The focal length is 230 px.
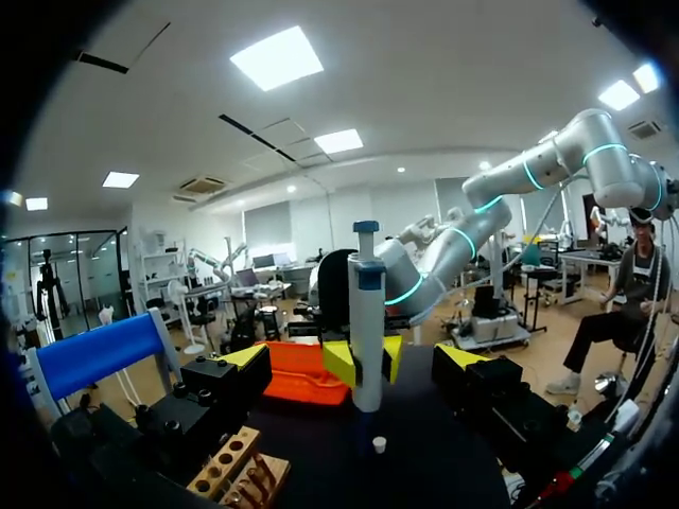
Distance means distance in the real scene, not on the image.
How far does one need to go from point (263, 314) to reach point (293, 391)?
7.876 ft

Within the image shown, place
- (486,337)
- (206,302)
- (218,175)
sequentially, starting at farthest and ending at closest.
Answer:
(218,175), (206,302), (486,337)

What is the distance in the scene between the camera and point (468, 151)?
309.7 centimetres

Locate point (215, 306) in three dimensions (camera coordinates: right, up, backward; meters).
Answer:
(-1.472, -0.455, -2.135)

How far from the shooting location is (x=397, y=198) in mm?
4992

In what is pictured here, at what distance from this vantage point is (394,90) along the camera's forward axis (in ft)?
5.695

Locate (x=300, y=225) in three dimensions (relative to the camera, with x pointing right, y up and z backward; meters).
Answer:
(-1.256, 1.030, -5.604)

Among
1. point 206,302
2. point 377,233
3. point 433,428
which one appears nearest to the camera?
point 433,428

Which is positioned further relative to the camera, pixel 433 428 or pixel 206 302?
pixel 206 302

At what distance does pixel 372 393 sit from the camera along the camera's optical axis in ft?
0.463

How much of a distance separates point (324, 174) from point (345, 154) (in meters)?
0.745

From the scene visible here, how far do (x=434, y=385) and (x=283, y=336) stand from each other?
2725 millimetres

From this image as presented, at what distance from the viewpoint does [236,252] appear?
10.563 ft

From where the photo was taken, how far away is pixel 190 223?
4.367 meters

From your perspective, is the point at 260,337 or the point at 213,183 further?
the point at 213,183

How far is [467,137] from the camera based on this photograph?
8.880 ft

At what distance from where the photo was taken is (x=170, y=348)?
27.7 centimetres

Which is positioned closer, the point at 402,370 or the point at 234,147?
the point at 402,370

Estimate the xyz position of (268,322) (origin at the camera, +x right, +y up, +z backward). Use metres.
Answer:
(-1.076, -0.762, -2.794)

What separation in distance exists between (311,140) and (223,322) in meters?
3.160

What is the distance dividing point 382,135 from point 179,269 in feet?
15.302

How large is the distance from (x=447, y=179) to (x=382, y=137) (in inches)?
104.31

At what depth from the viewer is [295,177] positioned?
3848 millimetres
